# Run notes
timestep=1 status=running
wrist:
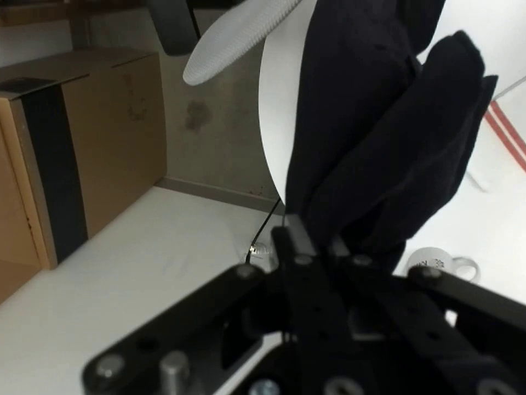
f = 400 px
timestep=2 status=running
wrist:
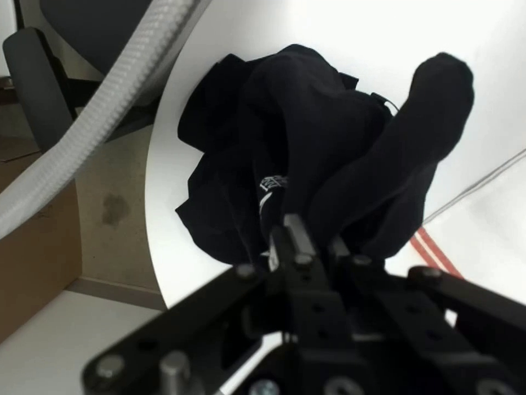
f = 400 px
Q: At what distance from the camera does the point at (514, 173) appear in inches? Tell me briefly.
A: Depth: 19.6 inches.
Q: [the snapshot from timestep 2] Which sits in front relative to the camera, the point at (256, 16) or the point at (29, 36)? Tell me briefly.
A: The point at (256, 16), it seems.
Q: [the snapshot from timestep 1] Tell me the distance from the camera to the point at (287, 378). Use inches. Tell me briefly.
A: 3.4 inches.
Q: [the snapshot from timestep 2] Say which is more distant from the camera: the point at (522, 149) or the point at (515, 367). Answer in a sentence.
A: The point at (522, 149) is further.
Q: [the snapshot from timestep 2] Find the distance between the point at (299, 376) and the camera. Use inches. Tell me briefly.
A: Approximately 3.1 inches.
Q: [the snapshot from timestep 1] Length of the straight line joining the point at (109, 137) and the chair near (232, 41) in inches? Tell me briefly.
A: Best guess: 39.9 inches.
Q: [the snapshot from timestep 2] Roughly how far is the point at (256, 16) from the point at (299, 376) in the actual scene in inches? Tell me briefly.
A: Roughly 20.0 inches in a straight line.
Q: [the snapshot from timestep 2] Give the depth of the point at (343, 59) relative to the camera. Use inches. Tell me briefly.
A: About 19.8 inches.
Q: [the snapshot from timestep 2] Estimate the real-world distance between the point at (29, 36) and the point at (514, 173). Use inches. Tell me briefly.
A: roughly 30.0 inches
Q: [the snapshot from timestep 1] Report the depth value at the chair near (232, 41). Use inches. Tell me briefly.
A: Somewhere near 17.4 inches.
